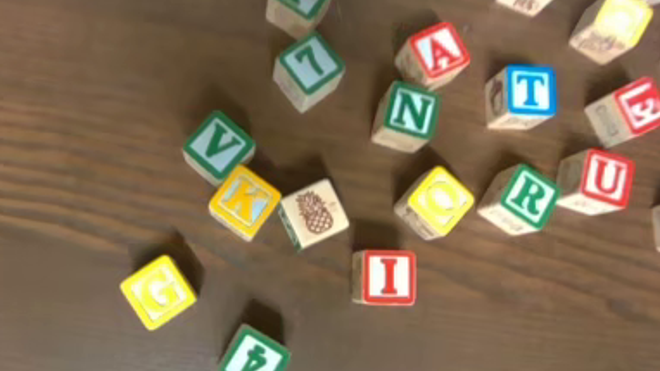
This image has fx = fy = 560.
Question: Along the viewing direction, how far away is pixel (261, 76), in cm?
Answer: 35.3 centimeters.

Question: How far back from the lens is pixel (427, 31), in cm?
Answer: 34.4 centimeters or so.

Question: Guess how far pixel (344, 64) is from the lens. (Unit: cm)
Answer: Roughly 36.4 centimeters from the viewpoint.

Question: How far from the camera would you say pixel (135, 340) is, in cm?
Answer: That's 31.0 centimeters.

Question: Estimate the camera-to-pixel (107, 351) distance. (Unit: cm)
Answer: Close to 30.6 centimeters.

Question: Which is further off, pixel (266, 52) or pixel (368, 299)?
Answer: Pixel (266, 52) is the farther one.

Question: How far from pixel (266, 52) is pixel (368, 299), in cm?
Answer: Approximately 16.5 centimeters.

